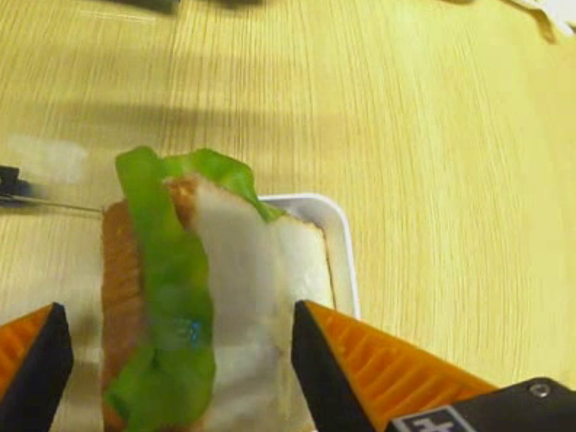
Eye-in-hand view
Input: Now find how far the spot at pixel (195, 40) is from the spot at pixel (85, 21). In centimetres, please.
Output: 6.7 cm
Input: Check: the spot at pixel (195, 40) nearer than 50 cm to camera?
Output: yes
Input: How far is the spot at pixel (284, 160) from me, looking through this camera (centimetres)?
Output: 24.9 cm
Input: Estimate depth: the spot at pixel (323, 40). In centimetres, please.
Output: 27.6 cm
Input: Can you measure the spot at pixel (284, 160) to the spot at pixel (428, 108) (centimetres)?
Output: 10.5 cm
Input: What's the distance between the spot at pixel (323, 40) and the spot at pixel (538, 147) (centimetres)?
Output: 17.5 cm
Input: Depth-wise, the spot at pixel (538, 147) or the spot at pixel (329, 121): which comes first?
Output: the spot at pixel (329, 121)
